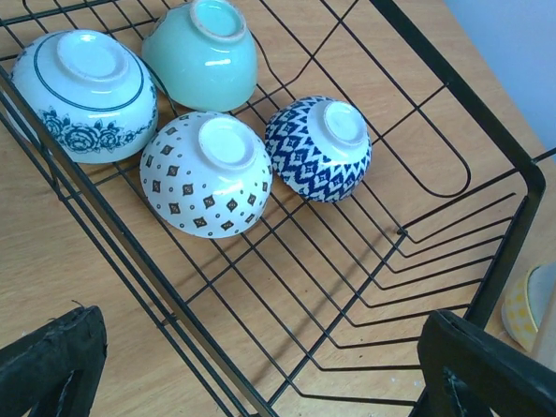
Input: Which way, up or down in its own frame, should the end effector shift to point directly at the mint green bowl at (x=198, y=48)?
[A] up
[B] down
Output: A
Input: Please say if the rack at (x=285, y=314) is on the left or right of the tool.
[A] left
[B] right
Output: B
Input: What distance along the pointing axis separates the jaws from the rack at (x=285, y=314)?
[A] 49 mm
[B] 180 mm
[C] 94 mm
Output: B
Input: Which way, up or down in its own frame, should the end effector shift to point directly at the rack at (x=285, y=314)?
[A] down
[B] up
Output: A
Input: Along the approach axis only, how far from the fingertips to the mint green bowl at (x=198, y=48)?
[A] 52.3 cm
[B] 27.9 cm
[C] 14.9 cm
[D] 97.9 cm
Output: B
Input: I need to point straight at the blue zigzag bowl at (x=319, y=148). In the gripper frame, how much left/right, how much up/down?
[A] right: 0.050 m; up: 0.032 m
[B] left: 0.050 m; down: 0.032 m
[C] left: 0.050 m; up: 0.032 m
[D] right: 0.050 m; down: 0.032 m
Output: D
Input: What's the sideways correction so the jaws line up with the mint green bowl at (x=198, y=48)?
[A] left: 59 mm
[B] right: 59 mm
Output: A
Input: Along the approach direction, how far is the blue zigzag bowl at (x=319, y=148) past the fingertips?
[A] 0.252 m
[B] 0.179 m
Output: A
